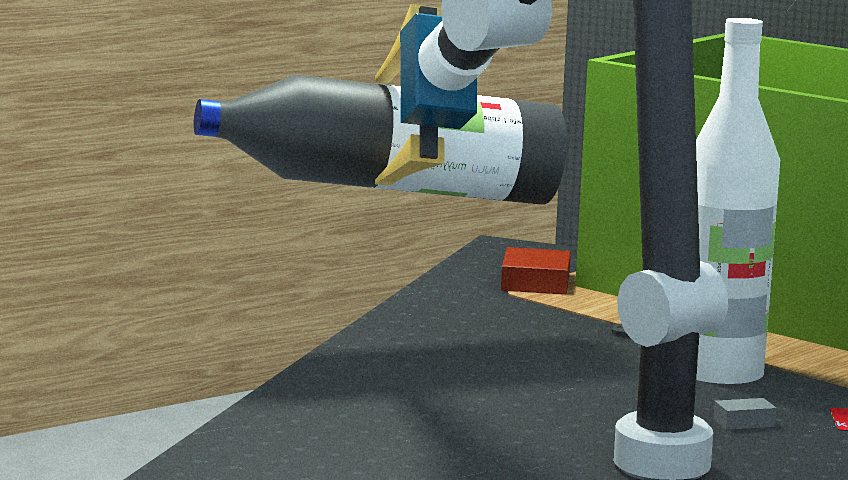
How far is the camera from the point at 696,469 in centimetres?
165.4

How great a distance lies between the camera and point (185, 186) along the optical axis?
457.9 centimetres

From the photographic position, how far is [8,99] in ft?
14.10

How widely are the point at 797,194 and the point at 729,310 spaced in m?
0.17

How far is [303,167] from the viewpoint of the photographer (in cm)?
186.3

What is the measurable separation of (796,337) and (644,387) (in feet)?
1.31

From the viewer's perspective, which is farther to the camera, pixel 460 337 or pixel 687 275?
pixel 460 337

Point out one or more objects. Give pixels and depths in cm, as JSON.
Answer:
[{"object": "box", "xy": [535, 270], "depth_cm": 213.0}, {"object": "block", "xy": [744, 413], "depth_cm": 177.5}]

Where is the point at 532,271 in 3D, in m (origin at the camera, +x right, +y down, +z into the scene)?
(0.103, 0.030, 2.130)

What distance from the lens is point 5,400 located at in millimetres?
4439

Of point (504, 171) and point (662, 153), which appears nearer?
point (662, 153)

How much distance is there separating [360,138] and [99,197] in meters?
2.67

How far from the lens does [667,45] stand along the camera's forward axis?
1.60m

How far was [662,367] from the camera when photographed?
64.74 inches

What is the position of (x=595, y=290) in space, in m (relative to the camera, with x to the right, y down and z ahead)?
(0.164, 0.048, 2.149)

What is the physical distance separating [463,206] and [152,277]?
31.38 inches

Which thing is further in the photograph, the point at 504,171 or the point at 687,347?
the point at 504,171

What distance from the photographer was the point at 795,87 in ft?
7.41
